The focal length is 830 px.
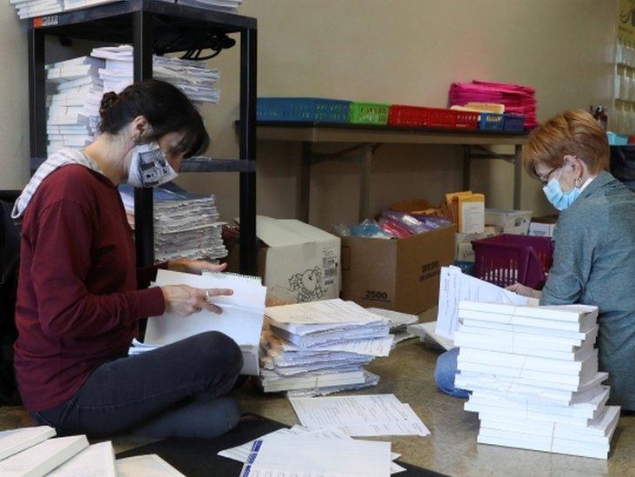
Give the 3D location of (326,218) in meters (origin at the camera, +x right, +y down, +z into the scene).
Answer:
(0.05, -0.11, 4.41)

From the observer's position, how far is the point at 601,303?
2.28 m

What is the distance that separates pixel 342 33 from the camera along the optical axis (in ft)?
14.2

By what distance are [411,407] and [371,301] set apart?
1.17m

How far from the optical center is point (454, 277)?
2.83 metres

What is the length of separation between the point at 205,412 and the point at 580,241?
111 cm

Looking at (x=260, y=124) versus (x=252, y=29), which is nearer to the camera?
(x=252, y=29)

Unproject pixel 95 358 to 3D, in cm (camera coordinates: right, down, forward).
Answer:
(-56, 30, 207)

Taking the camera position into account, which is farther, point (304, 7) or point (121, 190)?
point (304, 7)

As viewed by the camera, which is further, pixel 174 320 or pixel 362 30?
pixel 362 30

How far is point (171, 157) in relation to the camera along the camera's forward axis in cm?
218

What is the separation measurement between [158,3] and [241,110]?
1.89ft

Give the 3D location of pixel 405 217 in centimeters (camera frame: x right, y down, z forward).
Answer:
(45, -11, 419)

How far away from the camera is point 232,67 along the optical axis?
12.3 feet

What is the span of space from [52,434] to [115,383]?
0.19 meters

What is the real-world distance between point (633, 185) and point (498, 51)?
4.27 feet

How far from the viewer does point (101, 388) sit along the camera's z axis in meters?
2.01

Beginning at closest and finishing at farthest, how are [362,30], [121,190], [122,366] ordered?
[122,366] < [121,190] < [362,30]

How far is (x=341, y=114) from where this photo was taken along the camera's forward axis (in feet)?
12.1

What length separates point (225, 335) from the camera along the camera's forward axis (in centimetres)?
215

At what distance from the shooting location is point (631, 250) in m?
2.22

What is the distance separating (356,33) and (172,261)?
233 cm

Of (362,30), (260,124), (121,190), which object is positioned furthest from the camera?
(362,30)
